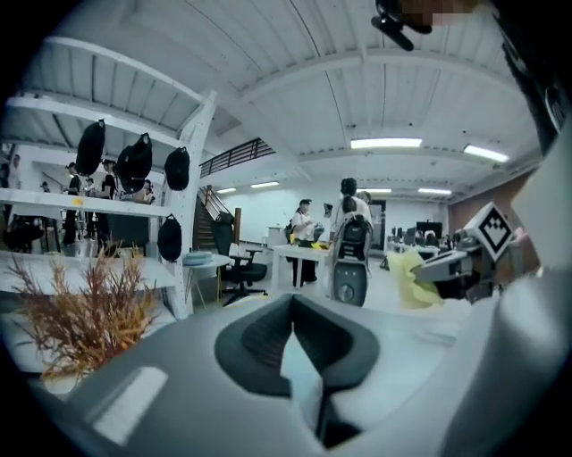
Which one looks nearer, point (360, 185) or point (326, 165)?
point (326, 165)

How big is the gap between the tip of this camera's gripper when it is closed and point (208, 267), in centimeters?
99.0

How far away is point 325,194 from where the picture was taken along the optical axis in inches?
164.23

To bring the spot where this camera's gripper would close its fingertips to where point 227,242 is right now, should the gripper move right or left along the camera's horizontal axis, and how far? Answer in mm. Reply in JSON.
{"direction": "left", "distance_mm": 791}

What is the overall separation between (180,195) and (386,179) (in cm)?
535.7

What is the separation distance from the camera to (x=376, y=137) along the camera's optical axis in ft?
5.726

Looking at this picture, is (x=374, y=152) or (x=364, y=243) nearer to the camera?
(x=364, y=243)

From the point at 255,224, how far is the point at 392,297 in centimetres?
473.5

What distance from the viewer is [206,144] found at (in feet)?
13.374

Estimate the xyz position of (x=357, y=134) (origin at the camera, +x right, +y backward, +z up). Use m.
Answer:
(1.367, -2.208, 1.870)

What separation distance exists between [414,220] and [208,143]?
316.77 inches

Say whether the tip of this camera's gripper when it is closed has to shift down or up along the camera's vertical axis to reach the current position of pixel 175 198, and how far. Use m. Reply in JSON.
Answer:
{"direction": "up", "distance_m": 0.299}

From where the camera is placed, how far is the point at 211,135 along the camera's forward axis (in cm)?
361.9

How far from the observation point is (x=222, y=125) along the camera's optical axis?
3220 mm

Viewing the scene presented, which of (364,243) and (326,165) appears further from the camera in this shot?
(326,165)

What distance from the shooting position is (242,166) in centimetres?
421.5

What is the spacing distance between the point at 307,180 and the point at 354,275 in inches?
154.47

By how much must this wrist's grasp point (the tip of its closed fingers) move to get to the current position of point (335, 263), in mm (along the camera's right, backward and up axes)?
(392, -1004, -265)

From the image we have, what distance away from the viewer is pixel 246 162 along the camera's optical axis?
3.981 m

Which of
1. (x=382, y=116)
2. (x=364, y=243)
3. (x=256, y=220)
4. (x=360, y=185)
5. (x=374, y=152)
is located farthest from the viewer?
(x=256, y=220)

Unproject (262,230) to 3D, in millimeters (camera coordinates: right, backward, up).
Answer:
(-1029, -4991, -129)

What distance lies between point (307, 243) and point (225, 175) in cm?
472.3

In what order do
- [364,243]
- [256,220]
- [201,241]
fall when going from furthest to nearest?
[256,220]
[201,241]
[364,243]

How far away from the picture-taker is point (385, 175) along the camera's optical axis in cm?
362.1

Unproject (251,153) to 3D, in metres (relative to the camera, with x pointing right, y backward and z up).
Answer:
(-1.303, -4.179, 2.521)

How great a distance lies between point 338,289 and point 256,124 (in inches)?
105.98

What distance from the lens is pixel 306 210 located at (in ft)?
7.524
